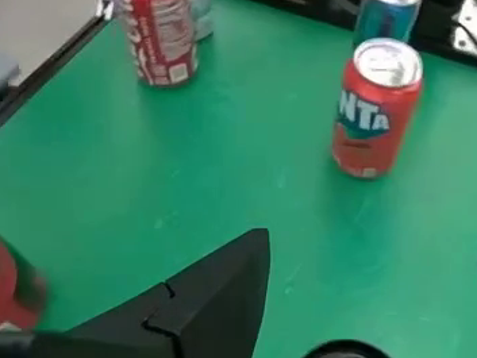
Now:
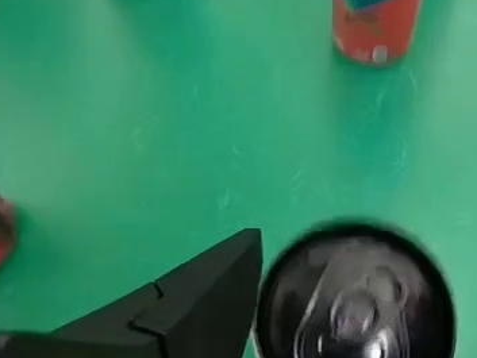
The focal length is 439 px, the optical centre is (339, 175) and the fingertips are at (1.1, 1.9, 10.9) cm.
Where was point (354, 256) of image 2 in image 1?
out of view
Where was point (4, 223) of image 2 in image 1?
[38, 294]
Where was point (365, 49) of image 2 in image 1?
[358, 167]
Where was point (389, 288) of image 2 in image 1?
out of view
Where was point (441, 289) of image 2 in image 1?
out of view
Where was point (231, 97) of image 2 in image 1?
[241, 195]
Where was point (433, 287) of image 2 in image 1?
out of view
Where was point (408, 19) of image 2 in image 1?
[394, 150]
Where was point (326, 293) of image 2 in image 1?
out of view
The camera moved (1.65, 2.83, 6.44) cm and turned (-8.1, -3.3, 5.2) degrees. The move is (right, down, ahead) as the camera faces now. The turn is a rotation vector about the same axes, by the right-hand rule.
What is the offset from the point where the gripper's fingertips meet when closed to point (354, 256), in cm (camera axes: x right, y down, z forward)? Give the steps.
Same point in image 1: out of view, so can't triangulate
Estimated depth ≈ 11.9 cm
Right of the camera = (x − centre x) × depth / focal length = (354 − 339) × 11.9 / 439 = 0.4 cm
Down from the camera = (y − centre y) × depth / focal length = (256 − 175) × 11.9 / 439 = 2.2 cm
Offset = (right, down, depth) − fingertips = (0.4, 2.2, 11.9) − (1.1, 1.9, 10.9) = (-0.7, 0.3, 1.0) cm
Would the fingertips close on that exact spot? maybe
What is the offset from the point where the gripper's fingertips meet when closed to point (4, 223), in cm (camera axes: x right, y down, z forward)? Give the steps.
Same point in image 1: (38, 294)
Lens distortion: small
Without the rotation = (38, 294) rotated by (8.1, 3.3, -5.2) degrees = (91, 250)
Shift in x = 91 − 4 = 87 px
Pixels from centre = 91 − 339 = -248 px
Depth = (focal length × move right − pixels from centre × move ahead) / shift = (439 × 1.65 − (-248) × 6.44) / 87 = (724.35 − (-1597.12)) / 87 = 2321.47 / 87 = 26.7 cm
Right of the camera ≈ -20.7 cm
Down from the camera ≈ 3.0 cm
Offset = (right, down, depth) − fingertips = (-20.7, 3.0, 26.7) − (1.1, 1.9, 10.9) = (-21.8, 1.1, 15.8) cm
Would the fingertips close on that exact spot? no
